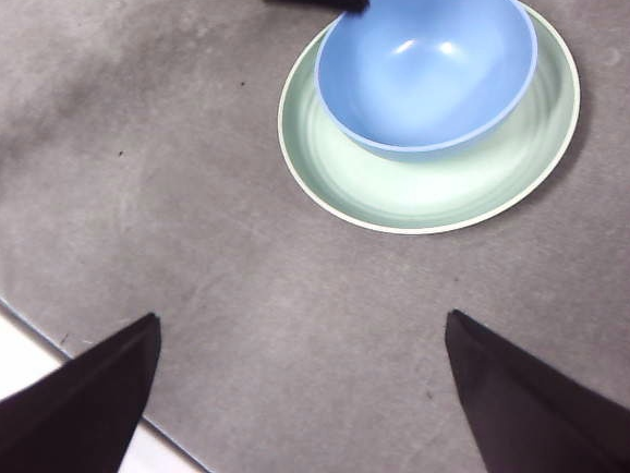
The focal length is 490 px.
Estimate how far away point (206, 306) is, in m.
0.348
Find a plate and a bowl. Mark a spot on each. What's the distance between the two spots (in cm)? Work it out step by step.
Plate: at (411, 197), depth ~ 33.2 cm
Bowl: at (421, 72), depth ~ 37.1 cm
Gap across the image ~ 9.7 cm
Depth gap = 37.1 - 33.2 = 3.9 cm
Straight-line distance = sqrt(gap across the image**2 + depth gap**2) = sqrt(9.7**2 + 3.9**2) = 10.5 cm
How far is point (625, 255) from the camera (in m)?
0.287
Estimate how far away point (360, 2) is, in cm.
33.6
